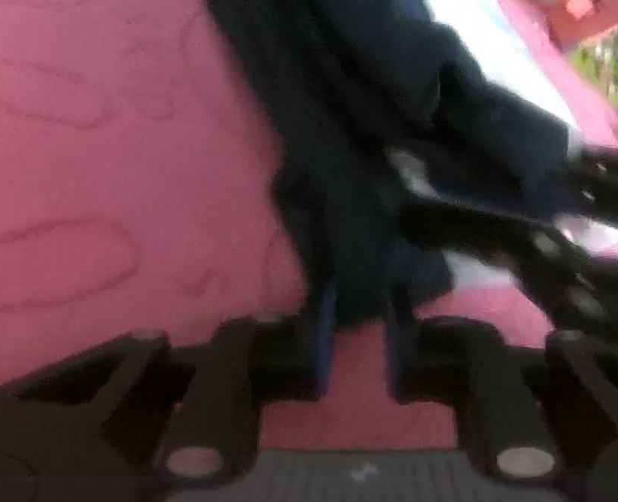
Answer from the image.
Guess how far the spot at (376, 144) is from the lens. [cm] about 20.4 centimetres
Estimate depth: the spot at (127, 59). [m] about 0.174 metres
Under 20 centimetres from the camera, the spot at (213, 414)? yes
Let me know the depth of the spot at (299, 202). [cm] about 18.6 centimetres
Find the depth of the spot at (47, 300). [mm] about 120 millimetres
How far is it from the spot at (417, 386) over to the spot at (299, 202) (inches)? about 3.8 inches
